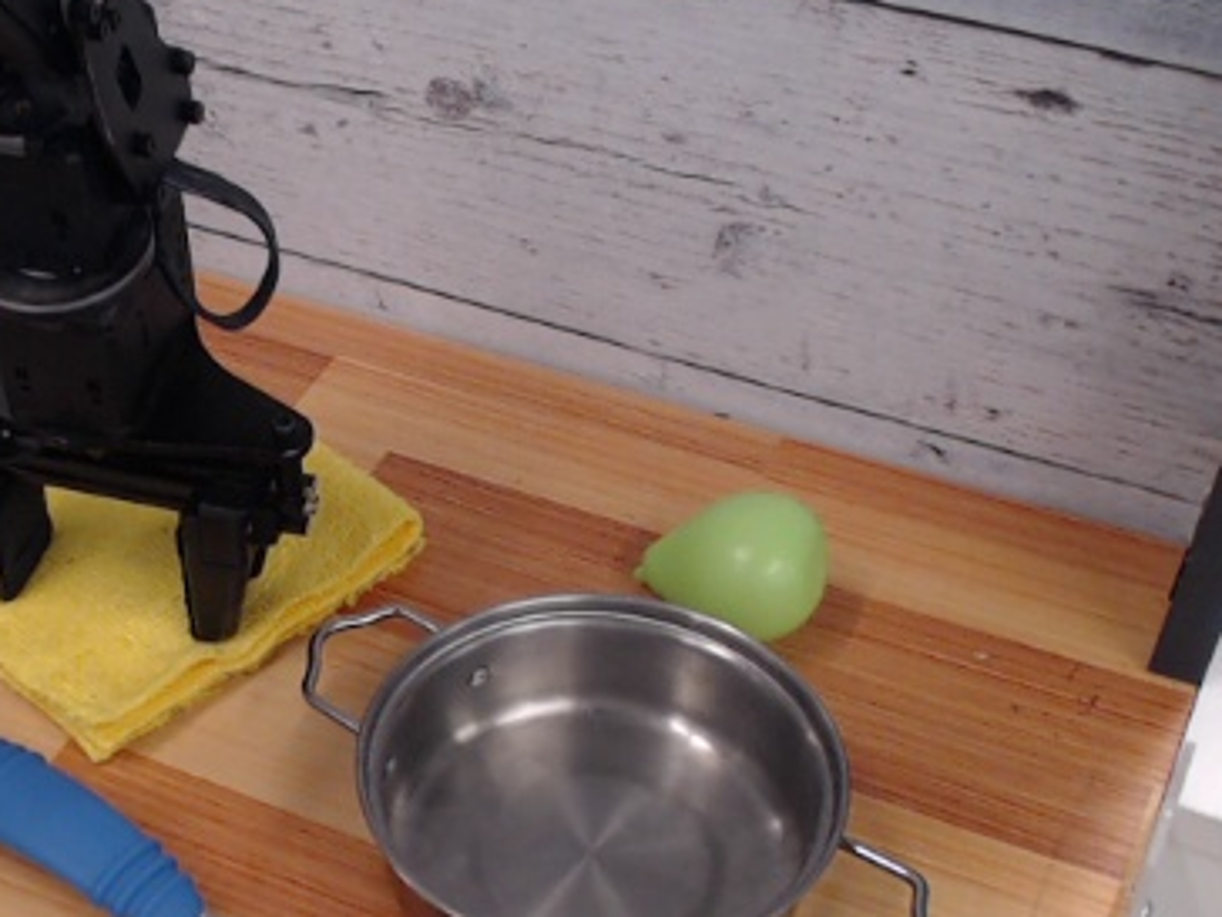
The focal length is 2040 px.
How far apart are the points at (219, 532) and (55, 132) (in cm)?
10.3
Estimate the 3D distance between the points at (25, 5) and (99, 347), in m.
0.093
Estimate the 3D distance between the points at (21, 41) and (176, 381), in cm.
11.4
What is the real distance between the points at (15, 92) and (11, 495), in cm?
12.1
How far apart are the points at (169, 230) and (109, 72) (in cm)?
7.3
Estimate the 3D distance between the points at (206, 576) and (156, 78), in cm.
11.8
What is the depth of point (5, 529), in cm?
48.5
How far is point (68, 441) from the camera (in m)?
0.441
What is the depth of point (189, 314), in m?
0.462
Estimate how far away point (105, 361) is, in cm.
42.1
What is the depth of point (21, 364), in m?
0.429
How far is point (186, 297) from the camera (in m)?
0.457
